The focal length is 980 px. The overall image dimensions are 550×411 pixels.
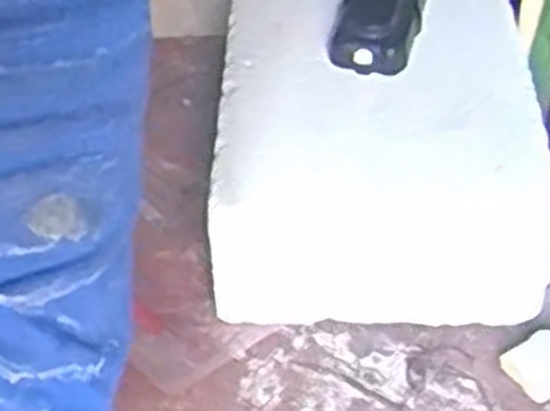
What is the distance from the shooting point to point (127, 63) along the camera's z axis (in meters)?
0.294

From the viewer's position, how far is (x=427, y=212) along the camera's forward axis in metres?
0.566

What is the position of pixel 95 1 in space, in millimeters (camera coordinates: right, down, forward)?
(-51, -58, 278)

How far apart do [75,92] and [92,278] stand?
0.184ft

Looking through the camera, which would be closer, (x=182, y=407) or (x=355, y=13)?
(x=182, y=407)

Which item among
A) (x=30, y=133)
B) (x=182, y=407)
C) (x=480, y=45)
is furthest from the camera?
(x=480, y=45)

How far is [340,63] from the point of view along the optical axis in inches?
24.47

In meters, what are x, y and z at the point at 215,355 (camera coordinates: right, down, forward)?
(-0.035, 0.089, 0.583)

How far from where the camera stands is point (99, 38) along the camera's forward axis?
0.925 ft

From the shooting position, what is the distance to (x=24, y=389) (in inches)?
11.24

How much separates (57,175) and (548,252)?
352 mm

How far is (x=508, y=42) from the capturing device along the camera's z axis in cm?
63.0

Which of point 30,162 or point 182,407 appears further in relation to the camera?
point 182,407

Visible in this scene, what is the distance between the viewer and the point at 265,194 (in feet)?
1.873

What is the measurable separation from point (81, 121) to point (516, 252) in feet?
1.126

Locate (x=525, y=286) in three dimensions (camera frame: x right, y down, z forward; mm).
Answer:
(145, 47, 572)

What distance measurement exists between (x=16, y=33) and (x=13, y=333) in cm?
8.6

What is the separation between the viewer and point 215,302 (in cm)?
59.7

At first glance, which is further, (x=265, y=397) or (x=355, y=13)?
(x=355, y=13)

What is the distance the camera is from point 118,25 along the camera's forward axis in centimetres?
28.5

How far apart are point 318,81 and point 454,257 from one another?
139mm

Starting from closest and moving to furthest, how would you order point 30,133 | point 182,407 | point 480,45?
1. point 30,133
2. point 182,407
3. point 480,45

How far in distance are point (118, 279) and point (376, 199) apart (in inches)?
11.13
